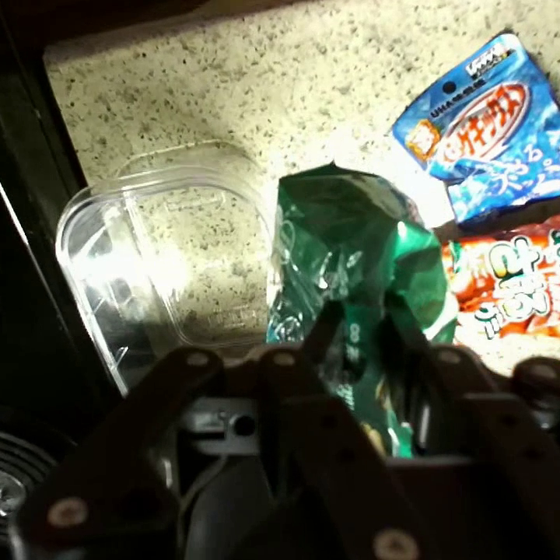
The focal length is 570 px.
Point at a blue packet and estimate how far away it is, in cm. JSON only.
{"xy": [484, 131], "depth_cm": 32.5}
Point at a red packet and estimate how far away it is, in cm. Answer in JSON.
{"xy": [551, 278], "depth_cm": 36.2}
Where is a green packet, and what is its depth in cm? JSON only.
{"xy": [357, 251], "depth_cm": 15.6}
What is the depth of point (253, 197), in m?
0.382
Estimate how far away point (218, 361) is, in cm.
12.5
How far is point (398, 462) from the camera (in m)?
0.098
